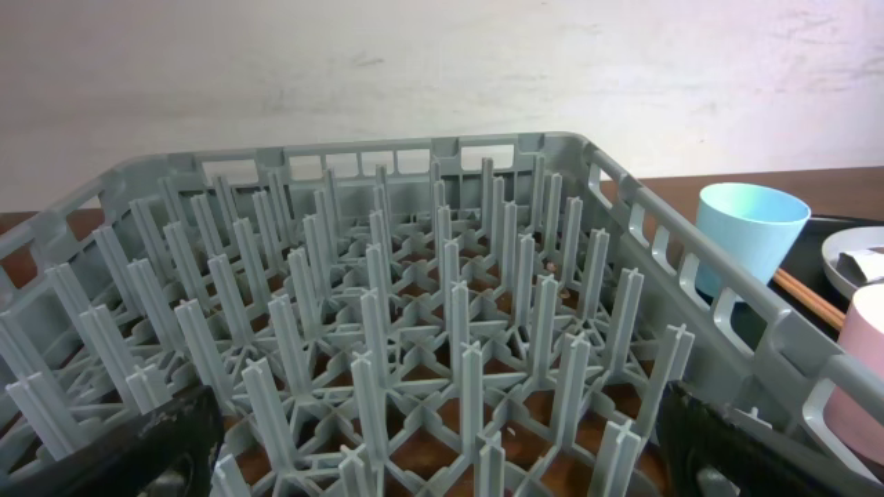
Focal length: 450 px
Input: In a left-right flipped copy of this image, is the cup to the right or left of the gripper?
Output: left
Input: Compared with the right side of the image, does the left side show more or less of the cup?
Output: less
